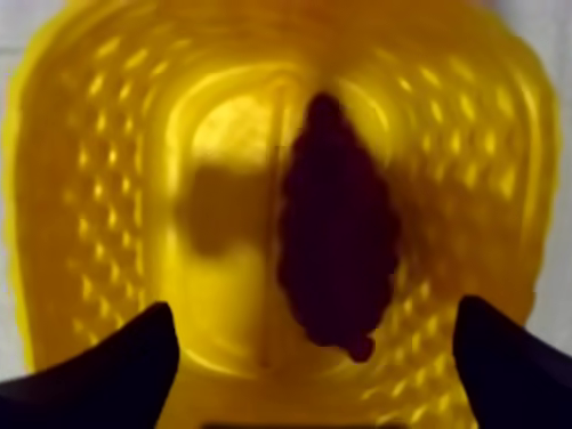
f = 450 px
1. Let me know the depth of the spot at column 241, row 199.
About 0.217 meters from the camera.
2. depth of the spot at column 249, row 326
0.232 meters.
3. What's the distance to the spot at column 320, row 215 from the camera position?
That's 0.216 meters.
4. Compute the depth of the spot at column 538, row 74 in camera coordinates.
Close to 0.210 meters.
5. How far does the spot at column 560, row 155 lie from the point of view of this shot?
Maybe 0.219 meters.
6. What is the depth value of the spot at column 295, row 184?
0.213 meters.
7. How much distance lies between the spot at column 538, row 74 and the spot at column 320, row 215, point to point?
About 0.146 meters.
